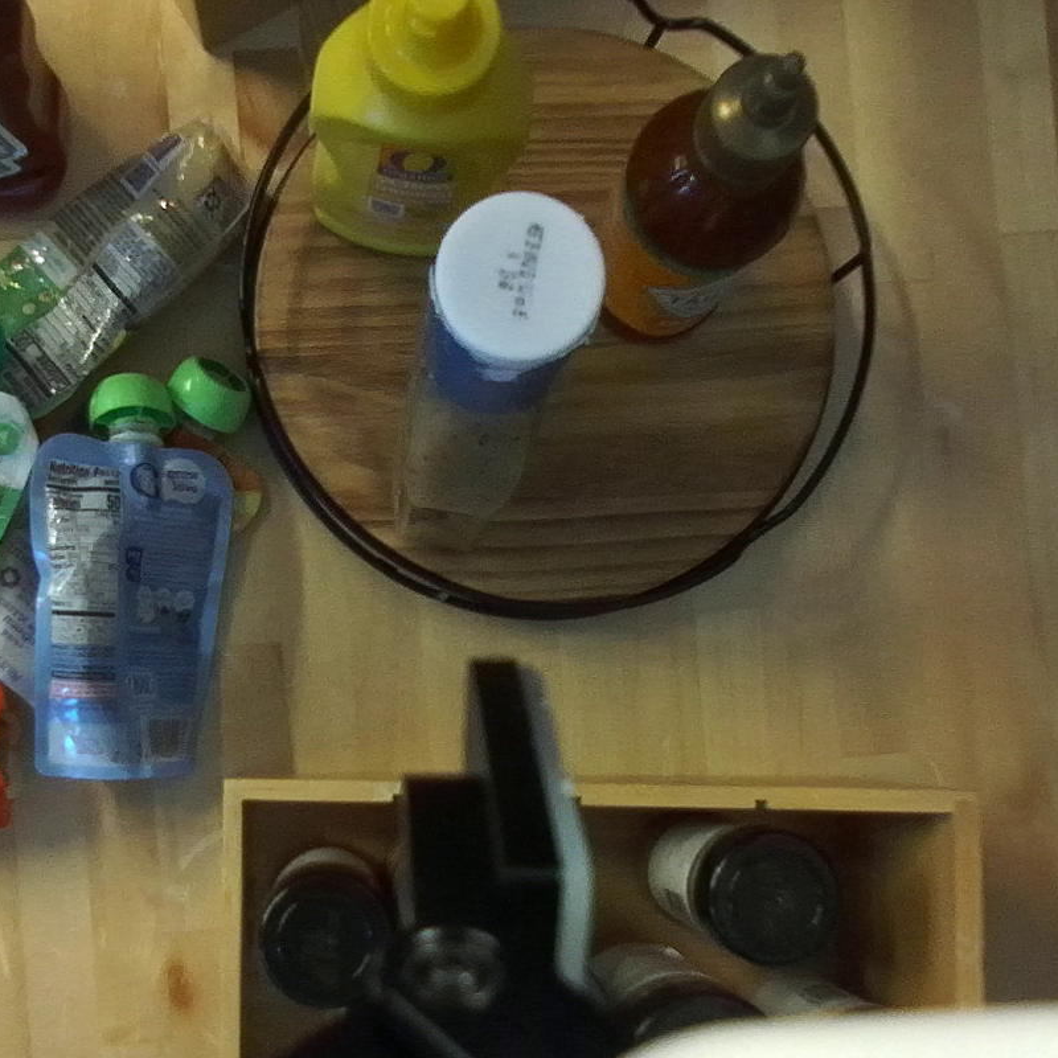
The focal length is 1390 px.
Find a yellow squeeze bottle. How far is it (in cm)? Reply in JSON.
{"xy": [421, 121], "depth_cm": 42.1}
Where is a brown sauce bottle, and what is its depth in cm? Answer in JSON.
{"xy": [710, 192], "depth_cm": 41.6}
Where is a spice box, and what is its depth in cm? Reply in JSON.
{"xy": [954, 897], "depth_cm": 46.1}
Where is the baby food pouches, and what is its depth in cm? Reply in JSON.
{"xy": [124, 624], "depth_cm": 52.0}
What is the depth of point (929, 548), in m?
0.570
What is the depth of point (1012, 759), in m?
0.569
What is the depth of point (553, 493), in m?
0.539
